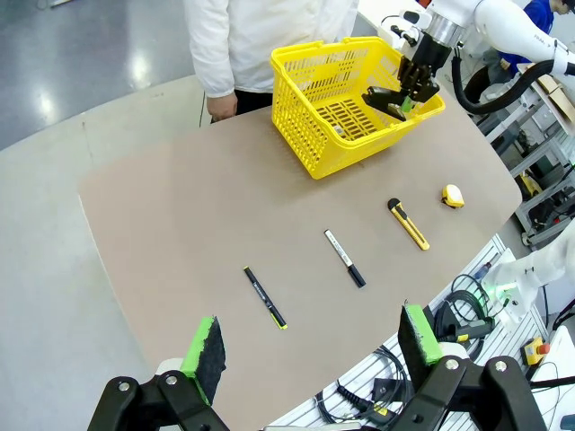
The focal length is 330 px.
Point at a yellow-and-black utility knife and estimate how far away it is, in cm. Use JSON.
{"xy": [409, 224], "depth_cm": 72.2}
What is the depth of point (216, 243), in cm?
60.3
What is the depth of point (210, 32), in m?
0.630
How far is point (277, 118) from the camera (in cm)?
69.5
